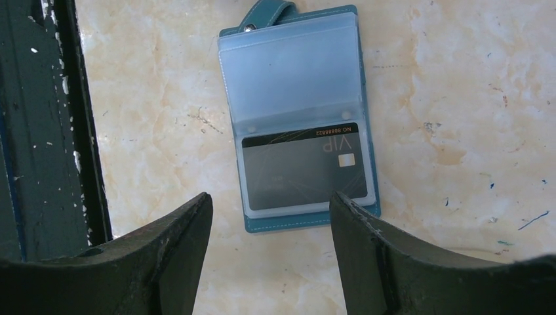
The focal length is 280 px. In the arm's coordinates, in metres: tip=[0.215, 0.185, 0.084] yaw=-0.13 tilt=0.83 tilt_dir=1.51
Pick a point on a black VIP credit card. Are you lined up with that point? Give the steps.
Black VIP credit card: at (303, 163)
Spot straight below the gripper: (277, 184)
Offset right in the image ≈ 0.018 m
Offset up in the image ≈ 0.015 m
Image right, in the arm's axes = (cos(yaw), sin(yaw)) = (cos(-0.13), sin(-0.13)) = (0.992, -0.130)
Image up, in the arm's axes = (-sin(yaw), cos(yaw)) = (0.130, 0.992)
Move = offset right * image right + offset up * image up = 0.018 * (0.992, -0.130) + 0.015 * (0.130, 0.992) = (0.020, 0.013) m
Target = tip + move = (0.215, 0.185) + (0.020, 0.013) = (0.235, 0.198) m
Distance to move = sqrt(0.020^2 + 0.013^2) = 0.024 m
Lined up (within 0.02 m)? 0.024 >= 0.02, so no
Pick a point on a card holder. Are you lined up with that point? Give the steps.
Card holder: at (290, 52)
Spot straight below the gripper: (277, 184)
Offset right in the image ≈ 0.008 m
Offset up in the image ≈ 0.093 m
Image right, in the arm's axes = (cos(yaw), sin(yaw)) = (cos(-0.13), sin(-0.13)) = (0.992, -0.130)
Image up, in the arm's axes = (-sin(yaw), cos(yaw)) = (0.130, 0.992)
Move = offset right * image right + offset up * image up = 0.008 * (0.992, -0.130) + 0.093 * (0.130, 0.992) = (0.020, 0.091) m
Target = tip + move = (0.215, 0.185) + (0.020, 0.091) = (0.235, 0.276) m
Distance to move = sqrt(0.020^2 + 0.091^2) = 0.093 m
Lined up (within 0.02 m)? 0.093 >= 0.02, so no
